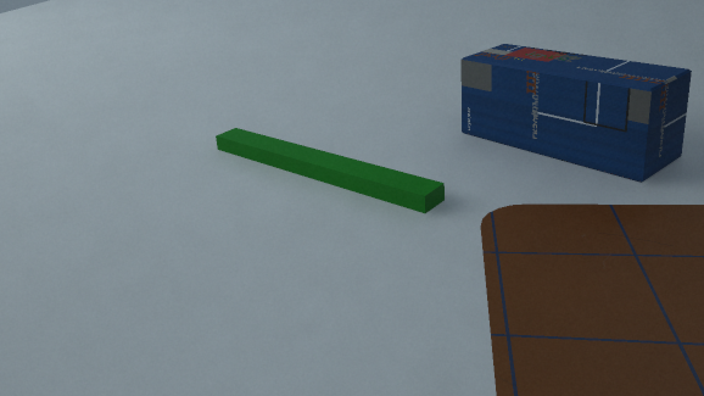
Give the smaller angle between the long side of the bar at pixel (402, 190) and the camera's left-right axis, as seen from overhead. 40°
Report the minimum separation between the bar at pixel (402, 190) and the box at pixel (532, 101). 55 millimeters
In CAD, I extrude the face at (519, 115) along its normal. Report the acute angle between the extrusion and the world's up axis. 90°
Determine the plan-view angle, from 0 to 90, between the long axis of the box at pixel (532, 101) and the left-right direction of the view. 48°
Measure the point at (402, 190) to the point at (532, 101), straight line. 70 millimeters
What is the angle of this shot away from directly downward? 63°
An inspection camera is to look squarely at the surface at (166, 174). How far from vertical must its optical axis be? 0°
